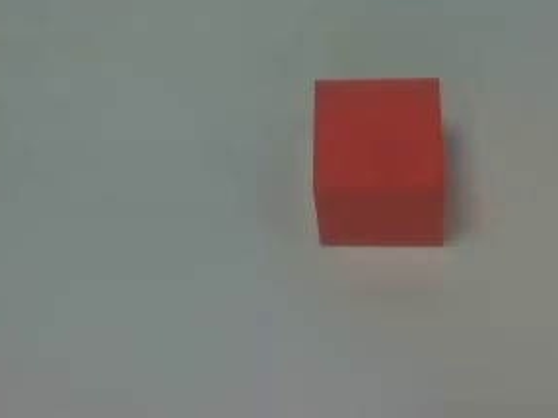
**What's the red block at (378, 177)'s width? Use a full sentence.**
The red block at (378, 177) measures 4.0cm across.

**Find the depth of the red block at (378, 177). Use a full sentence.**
Looking through the camera, the red block at (378, 177) is about 36.4cm away.

